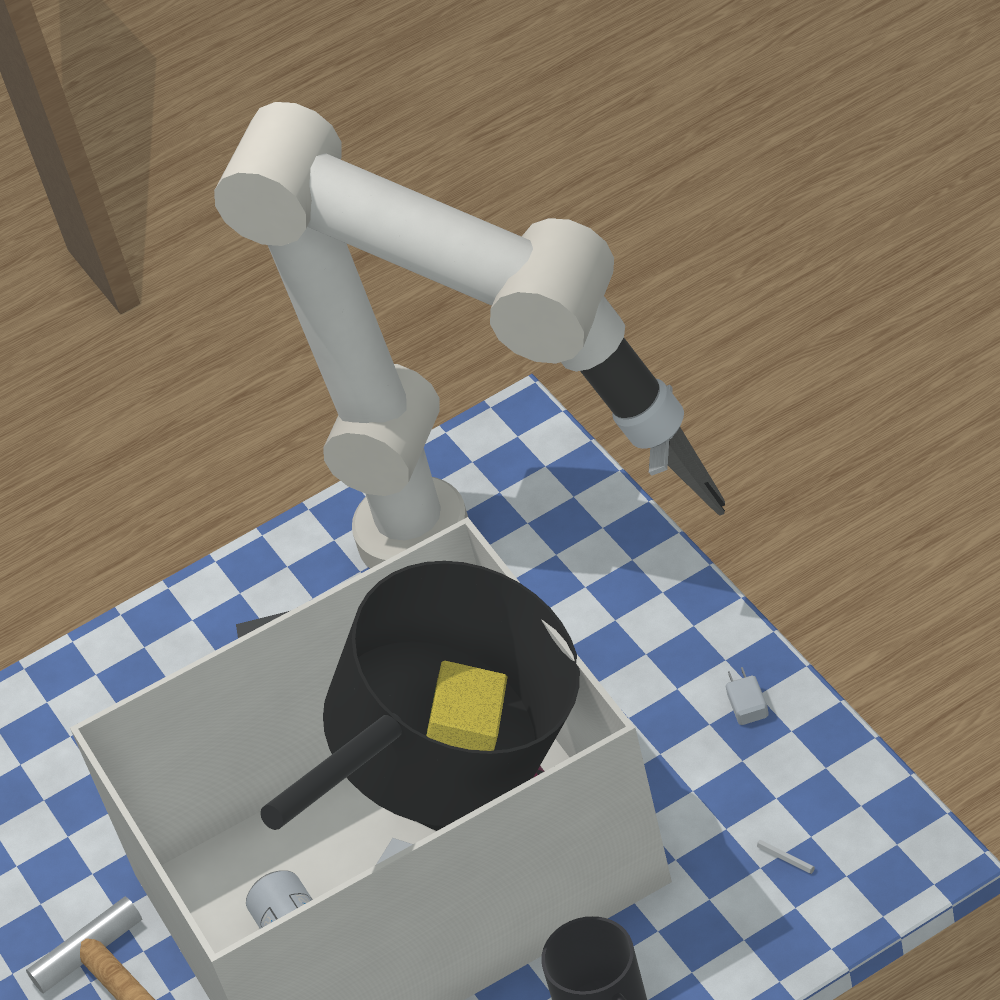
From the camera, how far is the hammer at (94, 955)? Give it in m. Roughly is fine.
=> 2.8
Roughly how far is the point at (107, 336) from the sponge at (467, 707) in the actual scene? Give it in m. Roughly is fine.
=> 2.0
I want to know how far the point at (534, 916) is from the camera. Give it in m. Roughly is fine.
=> 2.7
